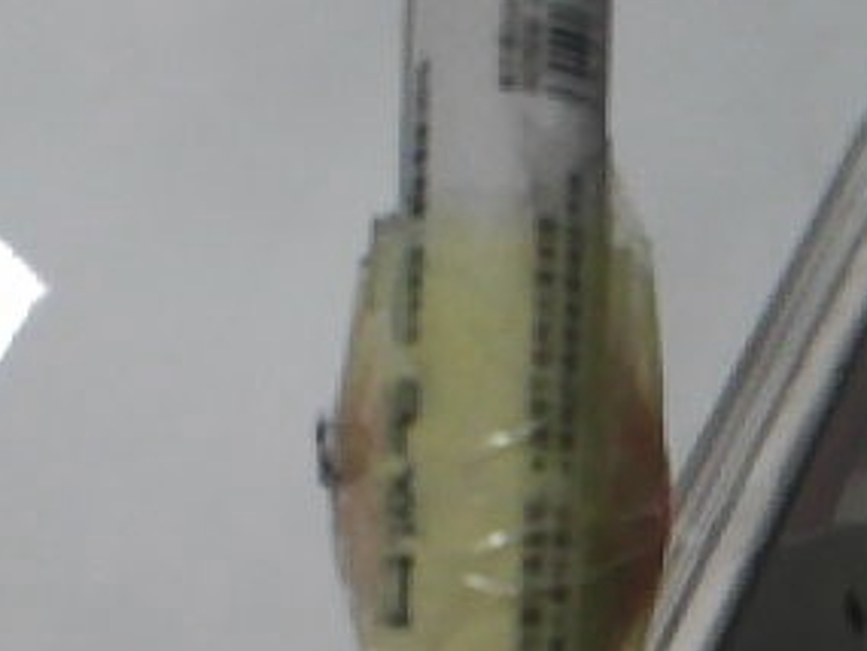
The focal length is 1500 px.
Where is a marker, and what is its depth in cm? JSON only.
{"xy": [491, 217], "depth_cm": 10.8}
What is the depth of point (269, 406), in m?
0.26
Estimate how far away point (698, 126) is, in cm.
31.1
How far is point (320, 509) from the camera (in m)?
0.25
